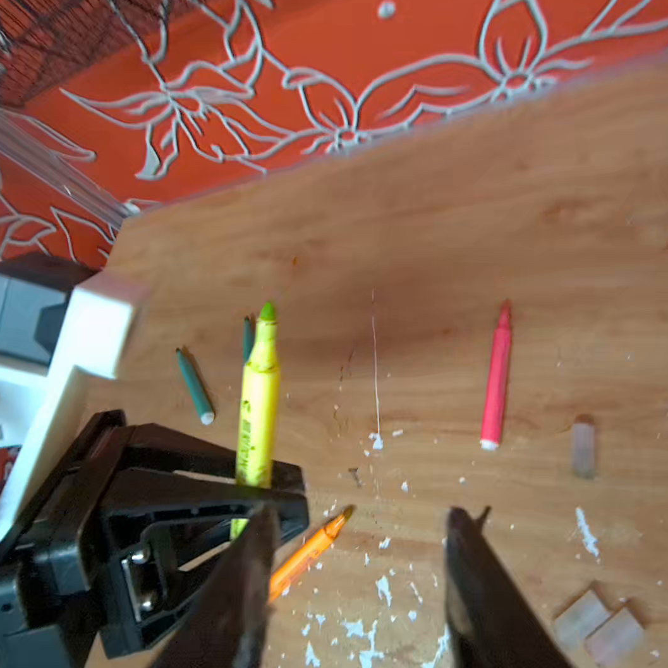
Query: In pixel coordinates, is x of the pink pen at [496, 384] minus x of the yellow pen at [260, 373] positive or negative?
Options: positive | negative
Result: positive
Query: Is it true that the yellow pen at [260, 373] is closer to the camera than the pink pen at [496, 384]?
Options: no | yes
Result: yes
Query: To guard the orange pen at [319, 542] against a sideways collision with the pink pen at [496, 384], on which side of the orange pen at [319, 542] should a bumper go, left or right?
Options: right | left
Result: right
